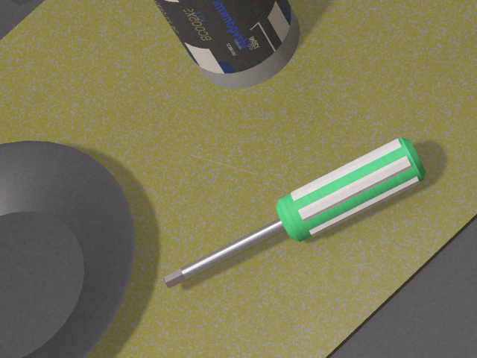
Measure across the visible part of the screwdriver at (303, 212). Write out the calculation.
Actual size ≈ 13.9 cm
Edges: (165, 282), (417, 156)
Size in pixels = sqrt((417 - 165)^2 + (282 - 156)^2) = 282 px
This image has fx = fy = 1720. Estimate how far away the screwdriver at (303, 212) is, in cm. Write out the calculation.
Distance = focal length * actual size / size in pixels = 1720 * 13.9 / 282 = 84.8 cm
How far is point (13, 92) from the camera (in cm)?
97.5
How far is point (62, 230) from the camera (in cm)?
90.8
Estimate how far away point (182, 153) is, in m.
0.911
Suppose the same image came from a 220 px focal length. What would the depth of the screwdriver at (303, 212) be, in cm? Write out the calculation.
Distance = focal length * actual size / size in pixels = 220 * 13.9 / 282 = 10.8 cm
